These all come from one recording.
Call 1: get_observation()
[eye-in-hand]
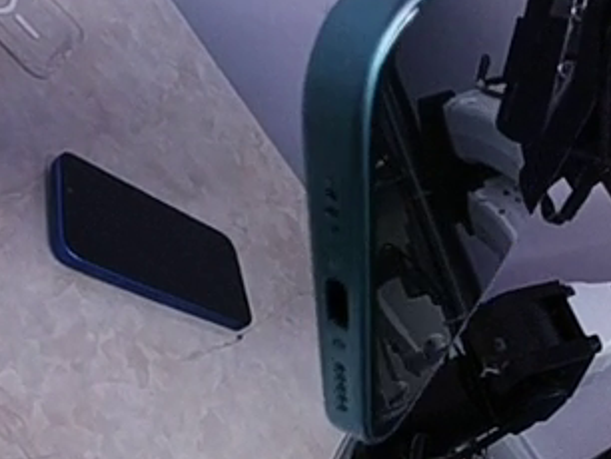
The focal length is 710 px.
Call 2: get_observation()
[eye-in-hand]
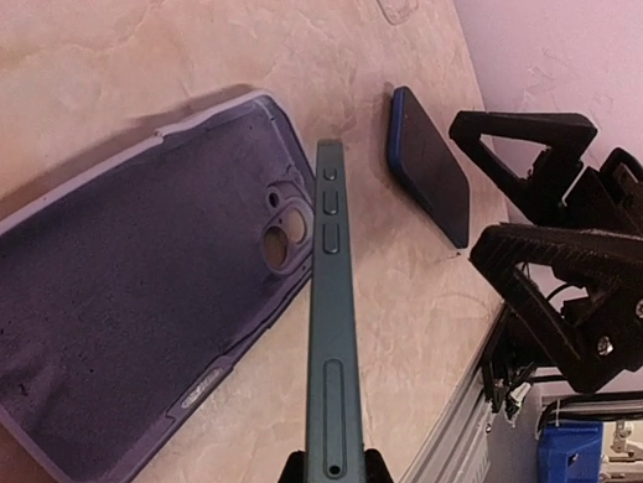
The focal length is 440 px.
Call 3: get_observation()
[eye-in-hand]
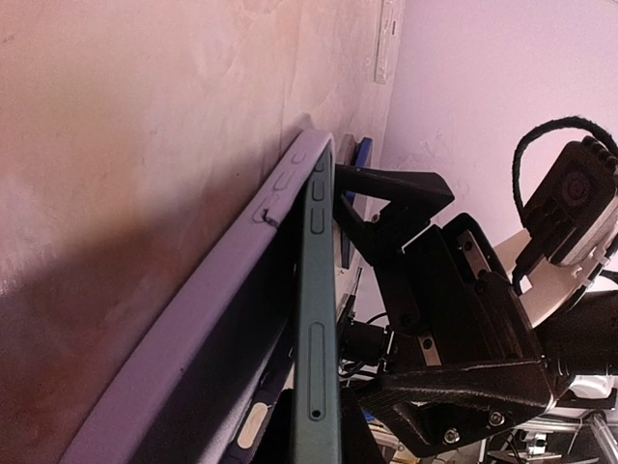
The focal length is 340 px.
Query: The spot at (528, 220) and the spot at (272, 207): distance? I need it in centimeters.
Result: roughly 11.8cm
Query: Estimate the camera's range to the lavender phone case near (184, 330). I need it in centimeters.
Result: roughly 6.1cm
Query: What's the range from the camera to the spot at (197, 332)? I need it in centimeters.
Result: roughly 6.2cm
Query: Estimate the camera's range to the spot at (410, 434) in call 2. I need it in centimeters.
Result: roughly 26.0cm
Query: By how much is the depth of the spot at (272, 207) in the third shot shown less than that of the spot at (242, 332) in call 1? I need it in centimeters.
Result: 33.9cm
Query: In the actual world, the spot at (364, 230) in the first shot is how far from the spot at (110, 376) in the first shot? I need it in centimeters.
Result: roughly 27.3cm
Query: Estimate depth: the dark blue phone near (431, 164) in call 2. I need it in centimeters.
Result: roughly 31.0cm
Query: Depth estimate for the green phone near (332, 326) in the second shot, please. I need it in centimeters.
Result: roughly 9.5cm
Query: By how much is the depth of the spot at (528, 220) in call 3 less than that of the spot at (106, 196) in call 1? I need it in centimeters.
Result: 24.6cm
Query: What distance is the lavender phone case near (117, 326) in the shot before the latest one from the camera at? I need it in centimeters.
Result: roughly 11.5cm
